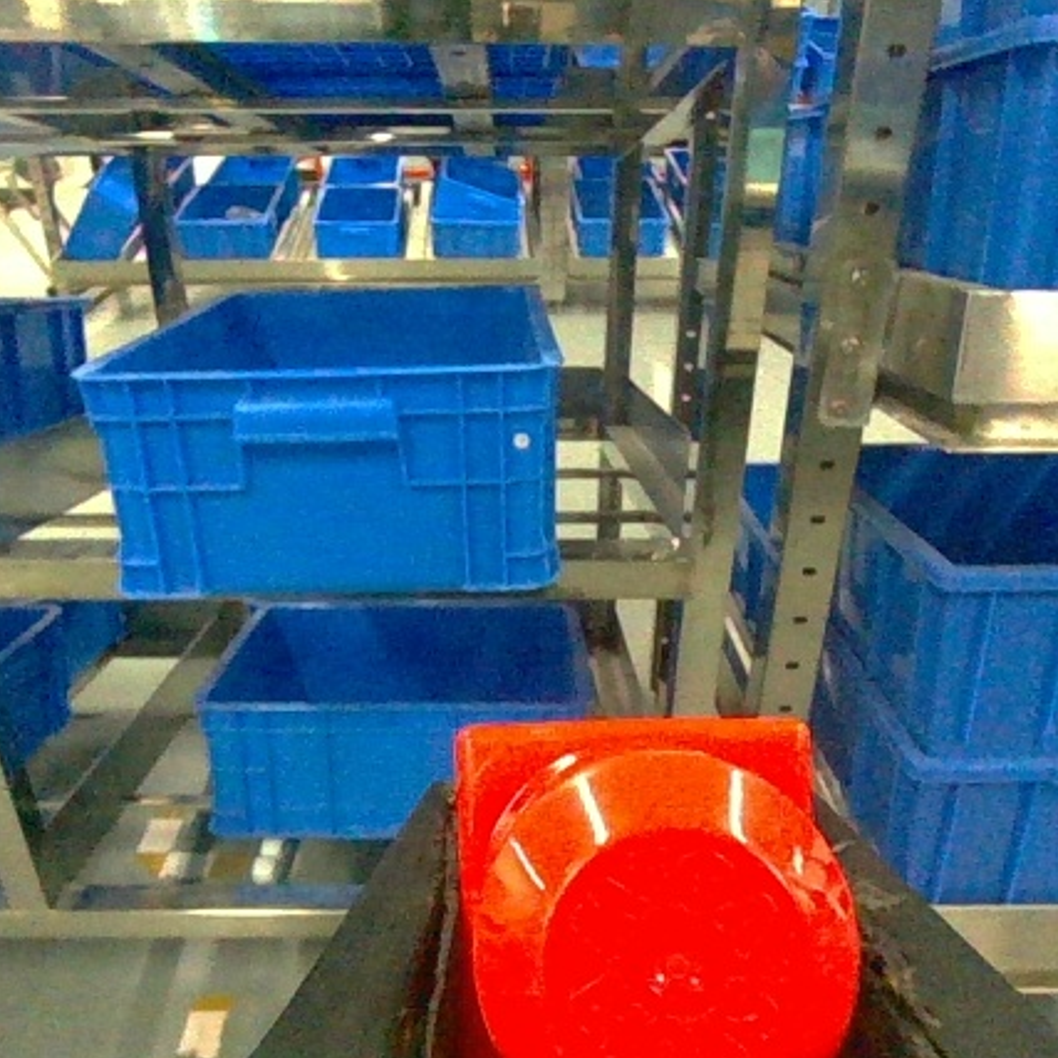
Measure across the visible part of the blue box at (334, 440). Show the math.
True size ≈ 30.5 cm
Edges: (104, 446), (552, 435)
Size in the image = √((552 − 104)² + (446 − 435)²) = 448 px
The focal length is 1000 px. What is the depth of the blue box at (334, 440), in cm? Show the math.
Distance = focal length × true size ÷ size in the image = 1000 × 30.5 ÷ 448 = 68.1 cm
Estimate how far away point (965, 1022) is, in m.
0.066
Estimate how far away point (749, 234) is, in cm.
70.4
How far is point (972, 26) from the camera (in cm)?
67.2
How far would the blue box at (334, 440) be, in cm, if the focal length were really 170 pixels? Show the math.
Distance = focal length × true size ÷ size in the image = 170 × 30.5 ÷ 448 = 11.6 cm
